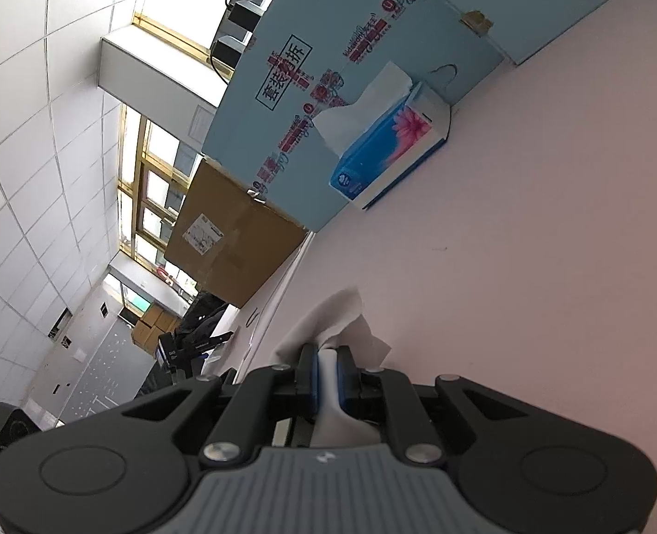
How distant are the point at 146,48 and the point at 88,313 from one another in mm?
4420

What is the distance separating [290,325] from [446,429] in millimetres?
375

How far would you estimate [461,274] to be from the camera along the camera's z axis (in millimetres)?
192

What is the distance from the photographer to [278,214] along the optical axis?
740 mm

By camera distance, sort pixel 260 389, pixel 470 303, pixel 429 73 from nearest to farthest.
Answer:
pixel 260 389, pixel 470 303, pixel 429 73

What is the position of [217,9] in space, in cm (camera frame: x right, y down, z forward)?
(-103.8, -246.3, 248.4)

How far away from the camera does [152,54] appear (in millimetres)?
2013

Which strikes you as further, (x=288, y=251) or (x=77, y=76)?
(x=77, y=76)

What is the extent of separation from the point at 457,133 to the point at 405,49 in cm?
14.4

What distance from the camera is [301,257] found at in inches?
26.41

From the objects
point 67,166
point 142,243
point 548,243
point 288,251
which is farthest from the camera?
point 142,243

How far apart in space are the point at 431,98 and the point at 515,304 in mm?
324

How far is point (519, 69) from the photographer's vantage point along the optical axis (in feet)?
0.904

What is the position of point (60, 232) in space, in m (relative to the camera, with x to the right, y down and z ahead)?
(-3.003, -0.402, 3.012)

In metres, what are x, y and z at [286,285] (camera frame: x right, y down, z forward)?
(-0.077, 0.034, 0.628)

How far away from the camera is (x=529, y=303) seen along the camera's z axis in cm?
13.2

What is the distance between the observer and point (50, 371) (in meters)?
3.882

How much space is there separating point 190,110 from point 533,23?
2448 millimetres

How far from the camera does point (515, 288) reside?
0.477 feet

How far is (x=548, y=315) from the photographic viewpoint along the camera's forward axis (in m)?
0.119

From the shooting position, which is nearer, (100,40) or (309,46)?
(309,46)

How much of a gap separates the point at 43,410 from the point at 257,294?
5288 mm

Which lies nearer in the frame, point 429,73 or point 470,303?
point 470,303
